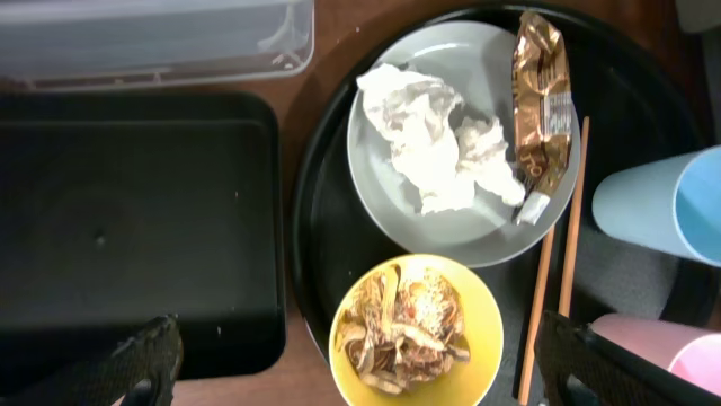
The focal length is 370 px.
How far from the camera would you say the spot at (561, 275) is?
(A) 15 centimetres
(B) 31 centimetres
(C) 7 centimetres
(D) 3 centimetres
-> B
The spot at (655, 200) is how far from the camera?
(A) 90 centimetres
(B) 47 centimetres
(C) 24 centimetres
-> C
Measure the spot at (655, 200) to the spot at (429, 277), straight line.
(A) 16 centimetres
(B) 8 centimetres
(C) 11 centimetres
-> A
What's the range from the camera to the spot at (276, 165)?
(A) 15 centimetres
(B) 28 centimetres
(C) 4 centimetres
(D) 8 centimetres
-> B
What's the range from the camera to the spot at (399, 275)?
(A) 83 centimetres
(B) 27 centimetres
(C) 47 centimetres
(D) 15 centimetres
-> B
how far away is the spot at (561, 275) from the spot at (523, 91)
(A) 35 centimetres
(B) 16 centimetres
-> B
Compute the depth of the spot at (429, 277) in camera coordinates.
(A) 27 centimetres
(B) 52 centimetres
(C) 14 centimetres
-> A
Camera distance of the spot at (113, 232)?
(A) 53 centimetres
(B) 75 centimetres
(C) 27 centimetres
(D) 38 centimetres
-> C
